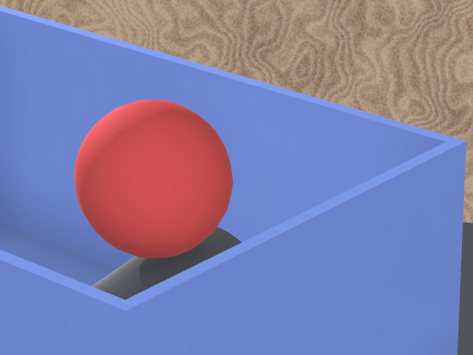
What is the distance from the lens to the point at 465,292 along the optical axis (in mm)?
934

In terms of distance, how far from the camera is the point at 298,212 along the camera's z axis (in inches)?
33.88

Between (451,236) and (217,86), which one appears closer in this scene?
(451,236)

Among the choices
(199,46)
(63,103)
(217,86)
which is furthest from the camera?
(199,46)

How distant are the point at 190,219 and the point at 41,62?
0.673 feet

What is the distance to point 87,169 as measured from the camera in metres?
0.776

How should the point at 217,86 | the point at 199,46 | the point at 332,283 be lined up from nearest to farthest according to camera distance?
the point at 332,283 → the point at 217,86 → the point at 199,46

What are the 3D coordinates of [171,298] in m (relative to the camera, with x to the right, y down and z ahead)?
(-0.023, 0.042, 0.671)

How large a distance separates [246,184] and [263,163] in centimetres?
1.6

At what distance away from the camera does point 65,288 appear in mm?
672

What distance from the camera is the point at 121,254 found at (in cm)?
95.0

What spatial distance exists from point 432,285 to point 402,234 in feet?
0.124

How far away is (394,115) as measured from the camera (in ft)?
4.327

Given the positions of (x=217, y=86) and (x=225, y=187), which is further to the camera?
(x=217, y=86)

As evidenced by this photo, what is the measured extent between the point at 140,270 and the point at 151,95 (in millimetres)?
131

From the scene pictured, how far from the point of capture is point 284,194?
86.3 centimetres

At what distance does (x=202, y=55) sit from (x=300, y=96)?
1.635 feet

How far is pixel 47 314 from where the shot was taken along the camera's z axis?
2.242 feet

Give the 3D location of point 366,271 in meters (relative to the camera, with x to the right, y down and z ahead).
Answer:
(0.051, 0.037, 0.761)

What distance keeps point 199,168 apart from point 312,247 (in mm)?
66

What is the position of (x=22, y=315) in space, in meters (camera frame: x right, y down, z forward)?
(-0.076, 0.049, 0.693)

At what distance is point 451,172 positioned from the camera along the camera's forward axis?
790 millimetres

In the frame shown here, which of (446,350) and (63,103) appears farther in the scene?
(63,103)
